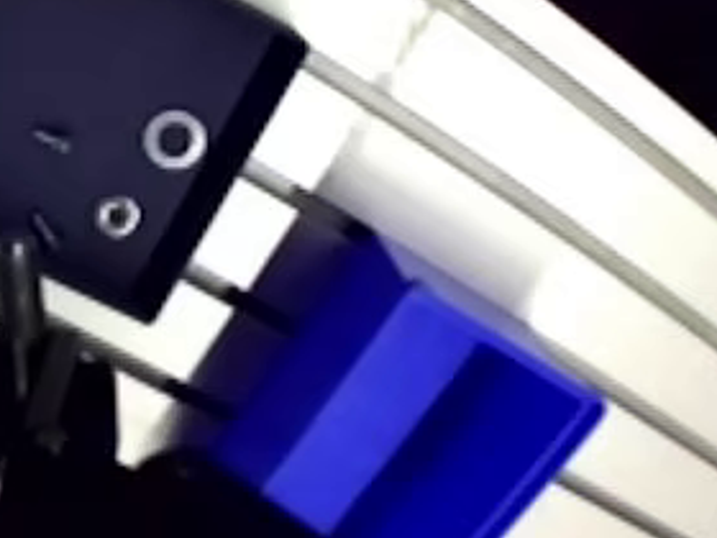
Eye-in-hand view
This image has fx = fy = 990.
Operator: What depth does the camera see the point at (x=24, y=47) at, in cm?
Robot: 34.8 cm
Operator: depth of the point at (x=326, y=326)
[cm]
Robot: 39.4 cm
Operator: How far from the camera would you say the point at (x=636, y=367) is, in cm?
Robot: 46.1 cm
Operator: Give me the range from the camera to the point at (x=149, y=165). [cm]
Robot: 37.5 cm
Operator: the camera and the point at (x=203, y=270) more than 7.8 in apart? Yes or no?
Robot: yes
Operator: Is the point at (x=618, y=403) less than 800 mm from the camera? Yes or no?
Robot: yes
